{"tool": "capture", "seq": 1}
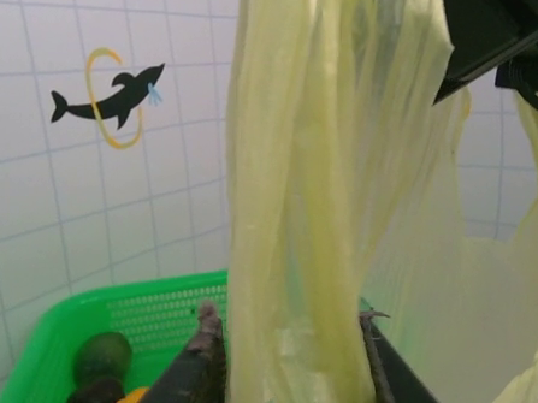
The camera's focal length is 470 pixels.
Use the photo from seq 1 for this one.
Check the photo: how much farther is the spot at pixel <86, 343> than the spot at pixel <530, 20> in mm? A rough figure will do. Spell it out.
Four hundred sixty-four millimetres
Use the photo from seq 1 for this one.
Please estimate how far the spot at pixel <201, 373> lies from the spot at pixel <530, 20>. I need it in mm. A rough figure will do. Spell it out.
Ninety-eight millimetres
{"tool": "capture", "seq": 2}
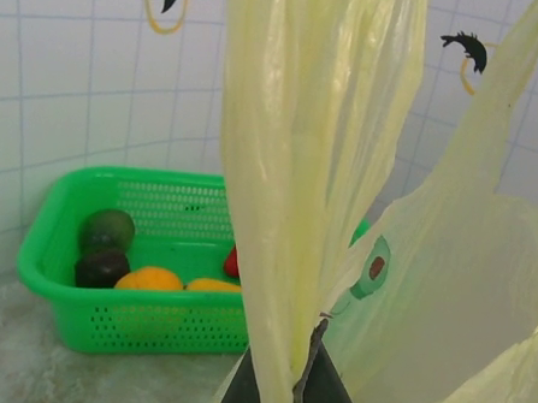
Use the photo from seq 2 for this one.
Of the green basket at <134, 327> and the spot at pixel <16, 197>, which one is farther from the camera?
The spot at pixel <16, 197>
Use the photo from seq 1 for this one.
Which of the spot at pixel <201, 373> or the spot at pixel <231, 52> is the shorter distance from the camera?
The spot at pixel <201, 373>
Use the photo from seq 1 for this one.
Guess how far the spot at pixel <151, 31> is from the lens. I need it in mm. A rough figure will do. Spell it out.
Six hundred thirty-five millimetres
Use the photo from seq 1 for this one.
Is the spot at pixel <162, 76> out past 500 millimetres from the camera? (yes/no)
Yes
